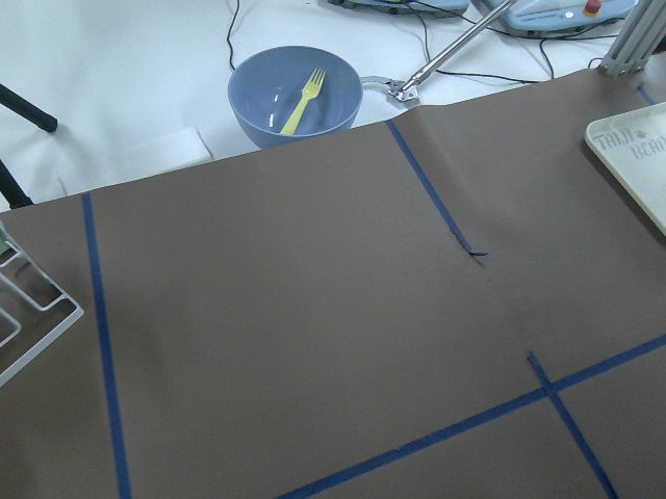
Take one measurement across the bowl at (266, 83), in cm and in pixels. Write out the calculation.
Physical size ≈ 19.4 cm
Opposite edges: (232, 107), (358, 77)
Size in the image = √((358 - 232)² + (107 - 77)²) = 130 px
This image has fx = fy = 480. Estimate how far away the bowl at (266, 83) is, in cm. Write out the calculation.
Depth = focal length × physical size / size in the image = 480 × 19.4 / 130 = 71.6 cm
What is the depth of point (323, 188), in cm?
59.9
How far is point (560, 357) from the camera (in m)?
0.499
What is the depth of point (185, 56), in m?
0.872
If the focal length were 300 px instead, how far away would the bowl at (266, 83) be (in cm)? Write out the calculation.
Depth = focal length × physical size / size in the image = 300 × 19.4 / 130 = 44.8 cm
